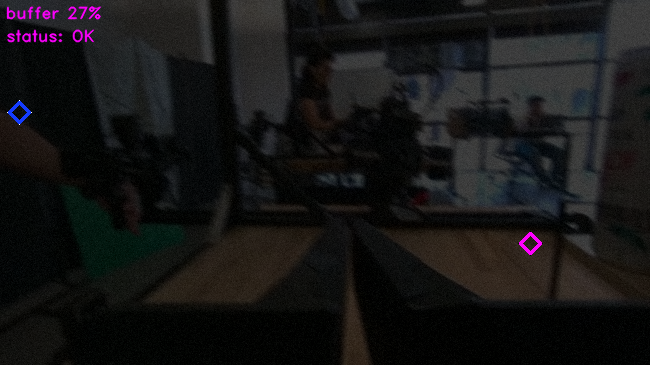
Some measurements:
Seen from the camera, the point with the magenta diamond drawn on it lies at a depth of 47.2 centimetres.
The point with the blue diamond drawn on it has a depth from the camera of 161.8 centimetres.
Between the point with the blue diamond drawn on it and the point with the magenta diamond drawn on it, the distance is 217.1 centimetres.
